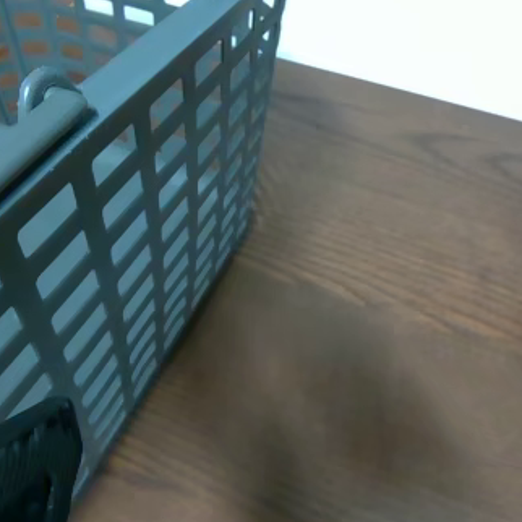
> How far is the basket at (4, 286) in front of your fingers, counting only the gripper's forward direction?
Roughly 2.3 inches.
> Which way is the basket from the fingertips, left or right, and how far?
Best guess: 3.6 inches to the left.
